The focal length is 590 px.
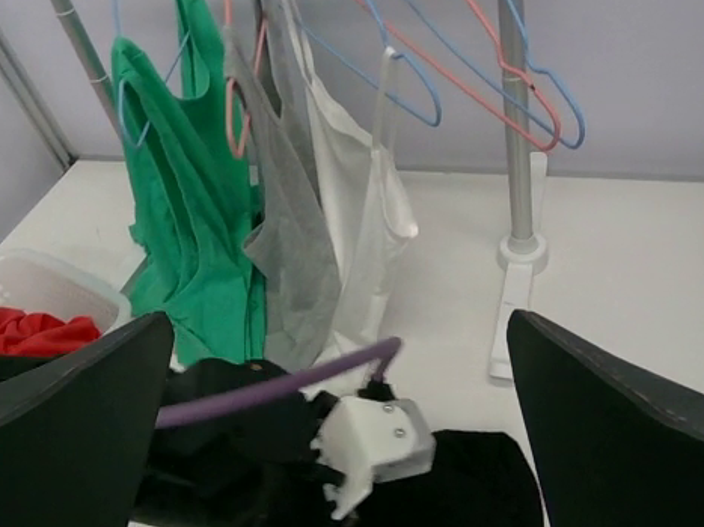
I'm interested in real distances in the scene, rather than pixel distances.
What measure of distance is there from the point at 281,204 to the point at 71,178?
0.641 m

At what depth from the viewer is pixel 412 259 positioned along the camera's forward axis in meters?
0.766

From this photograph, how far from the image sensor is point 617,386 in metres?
0.094

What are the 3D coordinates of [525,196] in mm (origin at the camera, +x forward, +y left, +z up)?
(655, -192, 75)

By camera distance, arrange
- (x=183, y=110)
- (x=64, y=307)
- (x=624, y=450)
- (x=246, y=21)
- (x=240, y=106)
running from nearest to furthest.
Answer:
(x=624, y=450) < (x=240, y=106) < (x=183, y=110) < (x=64, y=307) < (x=246, y=21)

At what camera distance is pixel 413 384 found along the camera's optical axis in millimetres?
638

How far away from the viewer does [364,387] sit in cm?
37.8

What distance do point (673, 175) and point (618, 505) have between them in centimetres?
84.1

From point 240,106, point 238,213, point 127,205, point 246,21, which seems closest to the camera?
point 240,106

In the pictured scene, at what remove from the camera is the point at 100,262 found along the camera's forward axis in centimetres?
87.2

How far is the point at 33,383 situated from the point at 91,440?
0.62 inches

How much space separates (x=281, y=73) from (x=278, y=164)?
119 mm

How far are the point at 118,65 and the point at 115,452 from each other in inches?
18.07

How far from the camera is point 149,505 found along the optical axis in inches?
12.12

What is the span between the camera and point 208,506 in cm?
32.1

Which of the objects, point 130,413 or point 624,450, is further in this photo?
point 130,413

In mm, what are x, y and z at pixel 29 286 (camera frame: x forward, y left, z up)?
(742, 413, -30)

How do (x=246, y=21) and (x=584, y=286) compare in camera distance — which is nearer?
(x=584, y=286)

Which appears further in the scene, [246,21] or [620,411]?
[246,21]

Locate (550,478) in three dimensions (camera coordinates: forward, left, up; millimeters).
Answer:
(123, -41, -45)

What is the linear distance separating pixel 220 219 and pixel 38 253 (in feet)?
0.915

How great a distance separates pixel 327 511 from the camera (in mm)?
357

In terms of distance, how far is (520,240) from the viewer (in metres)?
0.702
